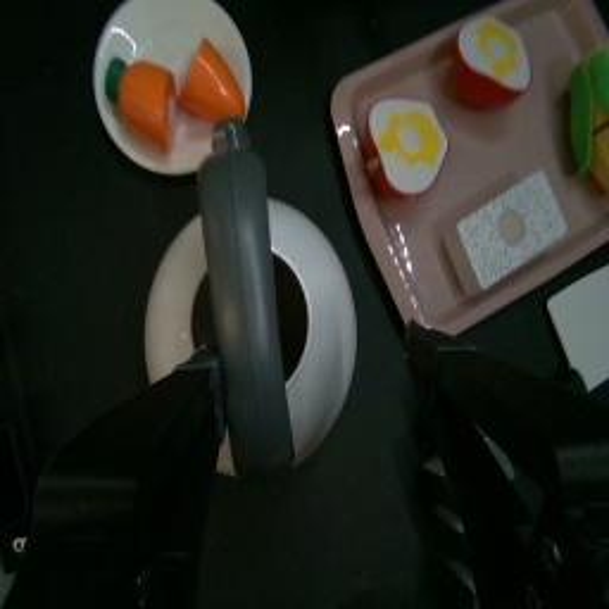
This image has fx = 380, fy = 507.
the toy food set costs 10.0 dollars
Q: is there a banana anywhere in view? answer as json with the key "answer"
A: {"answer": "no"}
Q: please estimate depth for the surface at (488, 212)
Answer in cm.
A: 30.4 centimetres.
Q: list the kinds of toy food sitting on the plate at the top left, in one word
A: carrot
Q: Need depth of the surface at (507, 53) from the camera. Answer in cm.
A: 31.2 centimetres.
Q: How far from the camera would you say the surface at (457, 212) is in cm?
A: 32.2 centimetres.
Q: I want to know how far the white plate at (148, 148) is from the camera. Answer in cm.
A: 29.5 centimetres.
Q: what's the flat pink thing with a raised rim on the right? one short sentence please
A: it's a pink tray.
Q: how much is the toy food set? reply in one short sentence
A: the toy food set costs 10.0 dollars.
